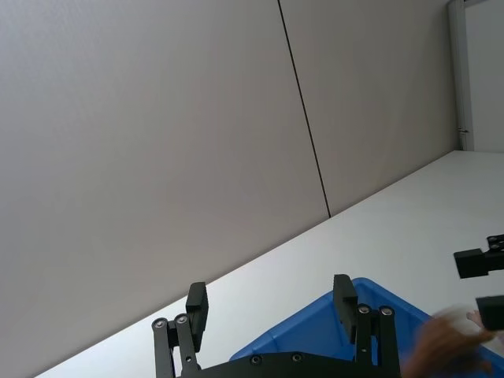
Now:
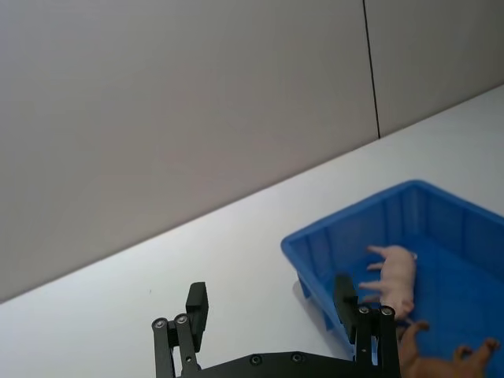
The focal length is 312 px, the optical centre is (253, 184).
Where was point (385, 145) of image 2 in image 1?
[336, 224]
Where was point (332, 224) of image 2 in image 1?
[280, 338]
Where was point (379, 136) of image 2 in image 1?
[330, 215]
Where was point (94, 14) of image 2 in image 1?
[33, 121]
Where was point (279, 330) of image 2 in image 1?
out of view
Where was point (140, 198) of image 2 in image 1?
[80, 303]
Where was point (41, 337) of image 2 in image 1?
out of view
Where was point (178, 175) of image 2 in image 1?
[124, 274]
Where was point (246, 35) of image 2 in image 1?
[192, 131]
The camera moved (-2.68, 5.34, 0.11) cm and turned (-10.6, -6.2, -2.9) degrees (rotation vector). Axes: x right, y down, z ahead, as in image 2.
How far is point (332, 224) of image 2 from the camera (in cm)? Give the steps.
Match in image 1: (280, 338)
Lens distortion: small
Without the rotation = (280, 338) rotated by (10.6, 6.2, 2.9) degrees = (305, 275)
Parallax in y = 275 - 224 = 51 px
Pixels from centre = 275 - 184 = 91 px
Depth = (focal length * move down - pixels from centre * move ahead) / parallax = (312 * 5.34 - 91 * 0.11) / 51 = (1666.08 - 10.01) / 51 = 1656.07 / 51 = 32.5 cm
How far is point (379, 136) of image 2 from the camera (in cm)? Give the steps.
Match in image 1: (330, 215)
Lens distortion: small
Without the rotation = (330, 215) rotated by (10.6, 6.2, 2.9) degrees = (367, 162)
Parallax in y = 162 - 136 = 26 px
Pixels from centre = 162 - 184 = -22 px
Depth = (focal length * move down - pixels from centre * move ahead) / parallax = (312 * 5.34 - (-22) * 0.11) / 26 = (1666.08 - (-2.42)) / 26 = 1668.5 / 26 = 64.2 cm
